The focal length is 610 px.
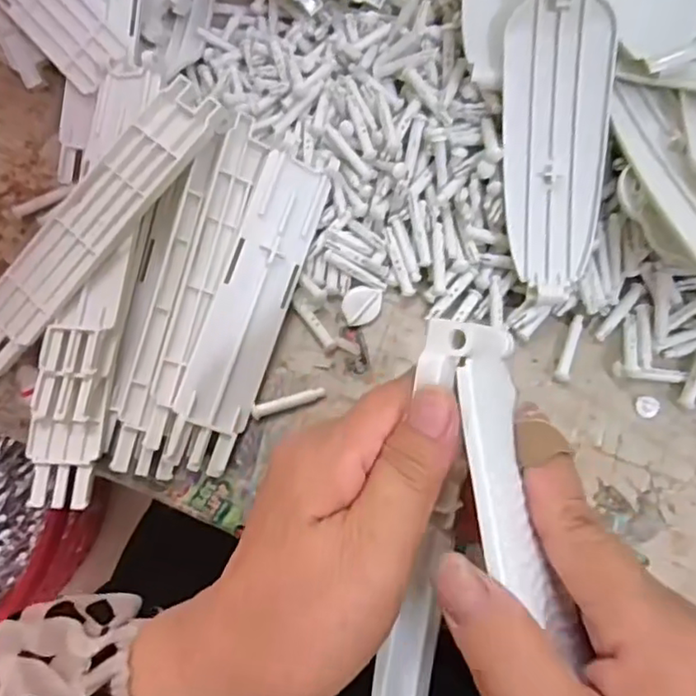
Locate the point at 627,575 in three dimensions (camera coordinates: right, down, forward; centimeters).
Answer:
(7.6, 6.2, 16.8)

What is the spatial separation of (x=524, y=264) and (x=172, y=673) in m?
0.243

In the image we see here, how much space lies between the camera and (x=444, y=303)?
335 millimetres

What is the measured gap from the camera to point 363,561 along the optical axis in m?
0.168

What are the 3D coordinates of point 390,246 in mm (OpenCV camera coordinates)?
(23, -56, 338)

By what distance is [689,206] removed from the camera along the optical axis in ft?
0.923

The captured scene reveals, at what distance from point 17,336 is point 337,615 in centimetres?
24.1

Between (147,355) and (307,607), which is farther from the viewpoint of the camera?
(147,355)

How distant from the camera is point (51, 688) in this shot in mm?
181

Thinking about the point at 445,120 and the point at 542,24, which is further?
the point at 445,120

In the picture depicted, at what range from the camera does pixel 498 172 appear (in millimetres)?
317

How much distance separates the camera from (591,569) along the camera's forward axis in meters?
0.171

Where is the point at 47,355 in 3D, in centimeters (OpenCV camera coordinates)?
(-15.5, 0.4, 31.6)

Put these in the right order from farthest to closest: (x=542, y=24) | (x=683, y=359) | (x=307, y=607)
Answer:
(x=683, y=359)
(x=542, y=24)
(x=307, y=607)

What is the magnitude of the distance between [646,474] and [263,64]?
32.0 cm

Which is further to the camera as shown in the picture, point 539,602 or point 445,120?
point 445,120

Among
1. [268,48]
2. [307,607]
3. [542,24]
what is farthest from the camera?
[268,48]

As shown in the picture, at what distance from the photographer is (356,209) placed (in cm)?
34.7

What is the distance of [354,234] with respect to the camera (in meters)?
0.349

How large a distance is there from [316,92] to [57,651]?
0.986 ft

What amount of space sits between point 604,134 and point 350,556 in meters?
0.250

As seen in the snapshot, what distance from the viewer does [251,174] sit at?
13.24 inches

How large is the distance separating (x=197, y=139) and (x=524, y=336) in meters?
0.201
